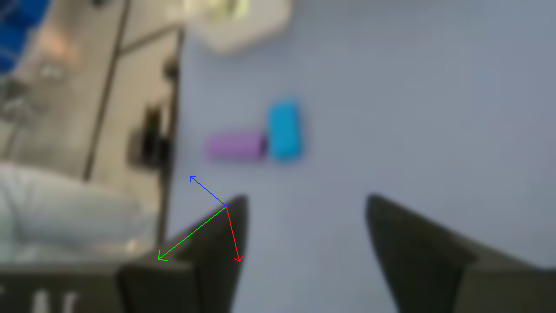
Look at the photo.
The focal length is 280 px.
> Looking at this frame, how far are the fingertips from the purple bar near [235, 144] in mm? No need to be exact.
Approx. 215mm
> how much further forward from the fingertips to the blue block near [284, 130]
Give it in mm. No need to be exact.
Approx. 184mm
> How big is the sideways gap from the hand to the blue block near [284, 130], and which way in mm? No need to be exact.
Left: 6mm
